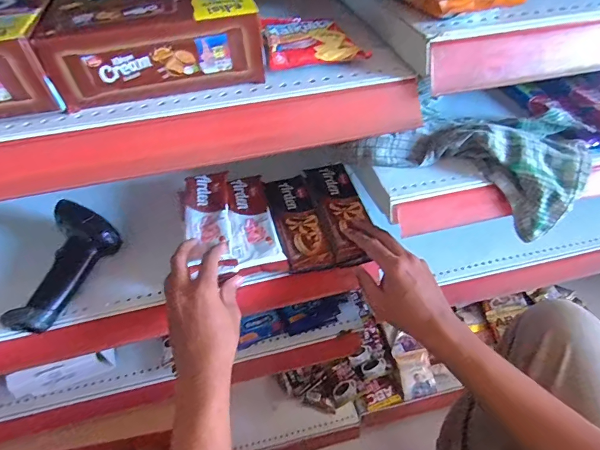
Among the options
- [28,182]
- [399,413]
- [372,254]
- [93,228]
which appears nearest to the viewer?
[28,182]

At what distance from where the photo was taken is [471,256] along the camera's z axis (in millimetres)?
621

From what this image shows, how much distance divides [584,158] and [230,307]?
431 mm

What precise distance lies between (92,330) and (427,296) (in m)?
0.397

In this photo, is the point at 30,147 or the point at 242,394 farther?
the point at 242,394

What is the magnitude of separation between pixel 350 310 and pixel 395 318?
0.815ft

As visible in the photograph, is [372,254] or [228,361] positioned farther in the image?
[372,254]

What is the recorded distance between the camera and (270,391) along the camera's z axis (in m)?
0.867

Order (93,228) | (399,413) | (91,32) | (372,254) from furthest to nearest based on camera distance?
(399,413) → (93,228) → (372,254) → (91,32)

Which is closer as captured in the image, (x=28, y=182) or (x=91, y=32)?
(x=91, y=32)

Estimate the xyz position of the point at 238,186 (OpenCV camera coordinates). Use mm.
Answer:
(-91, -57, 562)

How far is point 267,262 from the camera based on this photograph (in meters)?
0.462

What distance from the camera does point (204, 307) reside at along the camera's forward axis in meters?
0.377

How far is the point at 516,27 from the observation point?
0.317m

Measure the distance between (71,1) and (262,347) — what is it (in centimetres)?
52.4

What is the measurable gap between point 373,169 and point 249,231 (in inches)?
6.94

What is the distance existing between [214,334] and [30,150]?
23.9 cm

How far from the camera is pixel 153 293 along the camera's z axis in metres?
0.477

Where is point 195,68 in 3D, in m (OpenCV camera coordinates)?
(-0.082, -0.122, 0.297)

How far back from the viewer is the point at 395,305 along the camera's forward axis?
0.420 meters

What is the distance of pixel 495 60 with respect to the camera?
0.314 meters

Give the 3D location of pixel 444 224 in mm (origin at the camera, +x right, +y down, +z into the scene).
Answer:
(170, -1, 446)

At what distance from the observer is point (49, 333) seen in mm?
446
